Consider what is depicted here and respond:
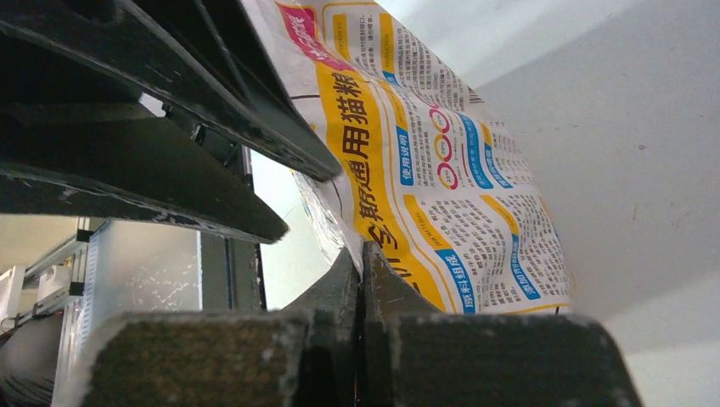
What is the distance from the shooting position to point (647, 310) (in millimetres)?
285

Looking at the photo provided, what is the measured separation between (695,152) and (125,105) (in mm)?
394

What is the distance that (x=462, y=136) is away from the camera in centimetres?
23.9

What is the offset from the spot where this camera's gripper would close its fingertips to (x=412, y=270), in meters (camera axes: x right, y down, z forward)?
(0.022, 0.011, 0.010)

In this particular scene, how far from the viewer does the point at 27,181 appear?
0.309 ft

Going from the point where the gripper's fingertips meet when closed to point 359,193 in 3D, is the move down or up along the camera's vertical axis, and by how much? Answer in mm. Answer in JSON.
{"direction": "up", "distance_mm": 22}

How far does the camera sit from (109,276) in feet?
2.399

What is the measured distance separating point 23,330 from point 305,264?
0.773m

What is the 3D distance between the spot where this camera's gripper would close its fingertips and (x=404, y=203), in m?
0.045

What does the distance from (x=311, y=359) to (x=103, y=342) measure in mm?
20

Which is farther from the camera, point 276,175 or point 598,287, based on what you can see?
point 276,175

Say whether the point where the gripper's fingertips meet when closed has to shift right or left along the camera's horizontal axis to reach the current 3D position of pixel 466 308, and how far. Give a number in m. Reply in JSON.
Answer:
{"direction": "right", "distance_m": 0.048}

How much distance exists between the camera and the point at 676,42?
0.324m

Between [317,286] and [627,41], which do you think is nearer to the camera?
[317,286]

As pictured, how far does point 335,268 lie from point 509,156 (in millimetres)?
218

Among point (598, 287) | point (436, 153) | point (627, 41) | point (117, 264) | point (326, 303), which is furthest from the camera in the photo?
point (117, 264)

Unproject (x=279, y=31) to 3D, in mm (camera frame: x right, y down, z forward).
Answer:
(-41, -85, 180)

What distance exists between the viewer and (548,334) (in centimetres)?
3.3

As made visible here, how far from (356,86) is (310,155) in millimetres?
87

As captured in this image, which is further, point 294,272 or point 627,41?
point 294,272

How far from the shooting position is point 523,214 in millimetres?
243

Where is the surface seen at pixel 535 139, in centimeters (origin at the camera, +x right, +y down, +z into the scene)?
(17.3, -6.5, 36.6)

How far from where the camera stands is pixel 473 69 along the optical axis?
0.425 m

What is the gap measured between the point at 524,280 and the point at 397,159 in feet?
0.350

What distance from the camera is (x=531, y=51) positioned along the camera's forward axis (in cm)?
39.3

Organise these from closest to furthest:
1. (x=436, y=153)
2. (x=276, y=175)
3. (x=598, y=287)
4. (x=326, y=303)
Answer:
(x=326, y=303), (x=436, y=153), (x=598, y=287), (x=276, y=175)

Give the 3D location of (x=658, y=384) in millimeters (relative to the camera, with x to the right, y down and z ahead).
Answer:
(221, 135, 270)
